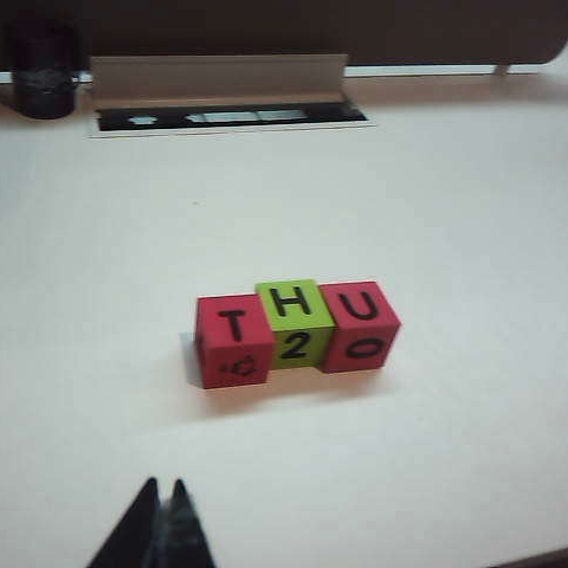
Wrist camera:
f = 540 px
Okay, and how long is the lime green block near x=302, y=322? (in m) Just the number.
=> 0.070
